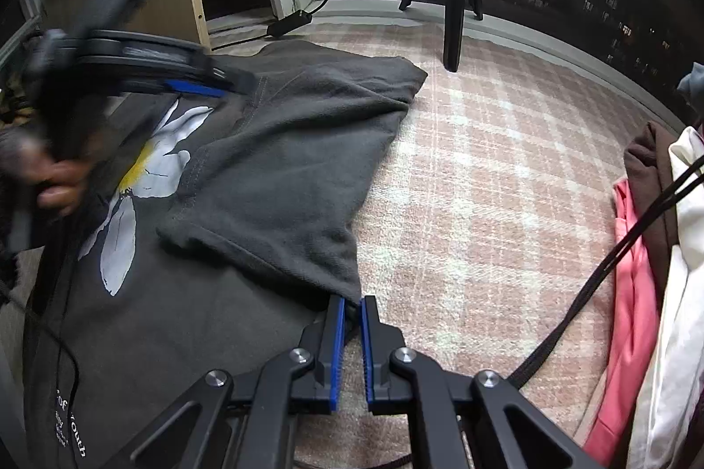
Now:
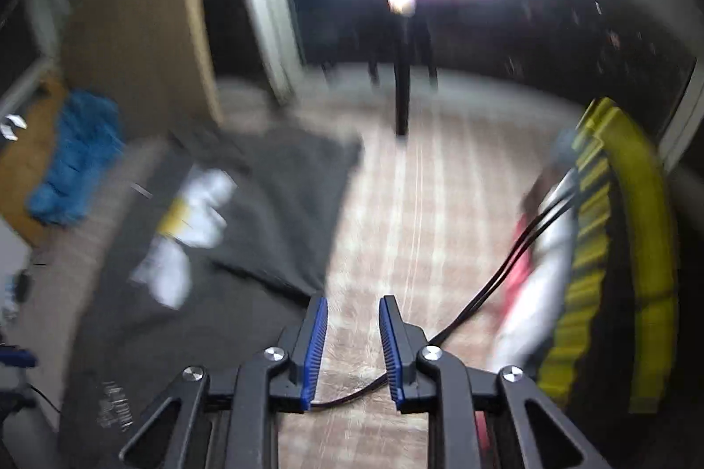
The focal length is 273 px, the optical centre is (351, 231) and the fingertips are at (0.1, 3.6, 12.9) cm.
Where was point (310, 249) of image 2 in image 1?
[333, 225]
